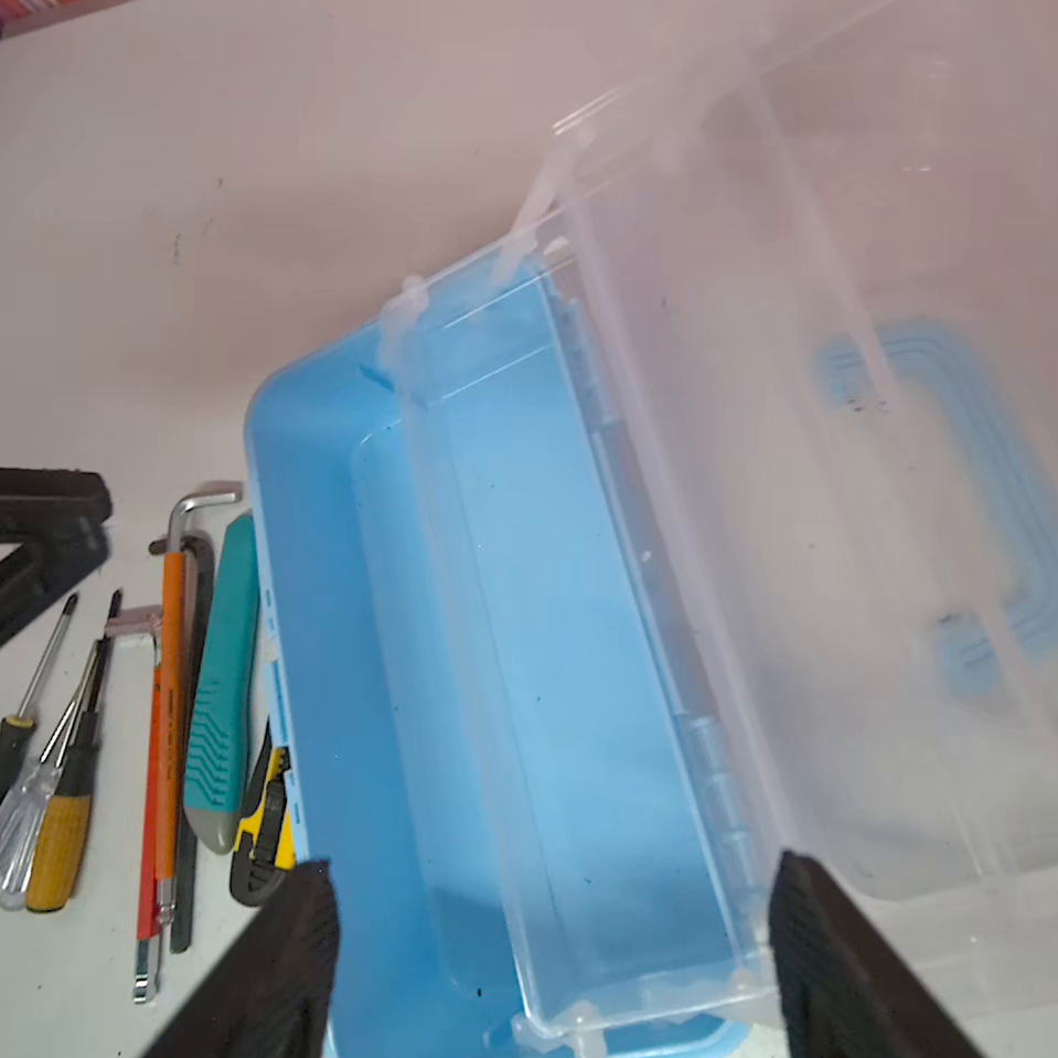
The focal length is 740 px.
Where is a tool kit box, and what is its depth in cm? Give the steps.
Position in the image: (807, 514)
Endpoints: (778, 0), (960, 1012)
Size in pixels = sqrt((960 - 778)**2 + (1012 - 0)**2) = 1028 px
True size ~ 39.9 cm
Distance from the camera = focal length * true size / size in pixels = 740 * 39.9 / 1028 = 28.7 cm
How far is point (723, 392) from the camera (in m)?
0.33
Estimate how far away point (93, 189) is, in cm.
55.2
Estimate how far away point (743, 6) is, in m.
0.37
